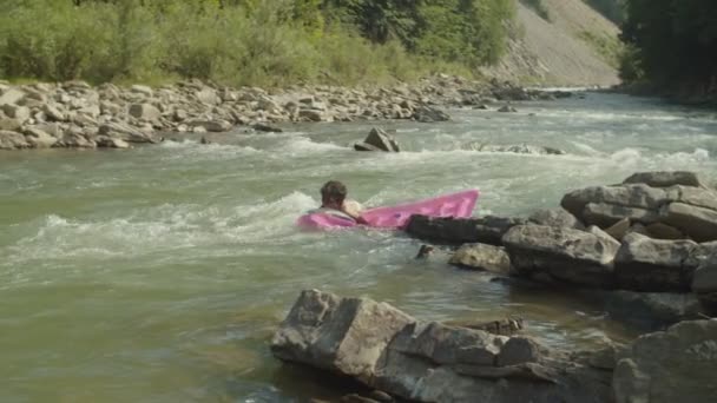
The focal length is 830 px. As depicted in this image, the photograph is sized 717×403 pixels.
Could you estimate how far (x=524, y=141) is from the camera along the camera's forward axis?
1700 cm

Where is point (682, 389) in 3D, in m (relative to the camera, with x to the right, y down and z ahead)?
(1.31, 0.76, 3.35)

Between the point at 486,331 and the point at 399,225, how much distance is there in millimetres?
4180

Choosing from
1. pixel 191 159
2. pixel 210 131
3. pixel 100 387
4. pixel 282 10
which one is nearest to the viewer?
pixel 100 387

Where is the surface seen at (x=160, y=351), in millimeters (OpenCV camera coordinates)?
(-1161, 884, 4863)

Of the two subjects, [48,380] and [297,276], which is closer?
[48,380]

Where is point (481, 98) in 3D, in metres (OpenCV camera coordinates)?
(5.58, -4.68, 37.50)

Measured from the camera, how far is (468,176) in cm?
1230

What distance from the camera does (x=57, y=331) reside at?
522 centimetres

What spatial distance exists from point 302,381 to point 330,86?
2710cm

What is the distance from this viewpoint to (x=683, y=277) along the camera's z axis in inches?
224

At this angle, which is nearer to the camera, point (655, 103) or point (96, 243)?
point (96, 243)

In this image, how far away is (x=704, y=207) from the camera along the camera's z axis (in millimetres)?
7051

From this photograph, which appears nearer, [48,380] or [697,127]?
[48,380]

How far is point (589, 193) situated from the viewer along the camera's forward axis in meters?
7.85

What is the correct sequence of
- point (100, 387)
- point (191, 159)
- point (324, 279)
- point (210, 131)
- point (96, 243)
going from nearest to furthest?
point (100, 387)
point (324, 279)
point (96, 243)
point (191, 159)
point (210, 131)

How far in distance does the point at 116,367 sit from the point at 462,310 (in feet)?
7.69

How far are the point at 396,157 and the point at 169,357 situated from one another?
33.3 feet

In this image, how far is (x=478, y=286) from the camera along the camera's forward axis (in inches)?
252

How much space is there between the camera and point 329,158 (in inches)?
575

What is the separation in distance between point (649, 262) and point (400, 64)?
36.5 metres

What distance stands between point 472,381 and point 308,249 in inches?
162

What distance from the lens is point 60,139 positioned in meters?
15.9
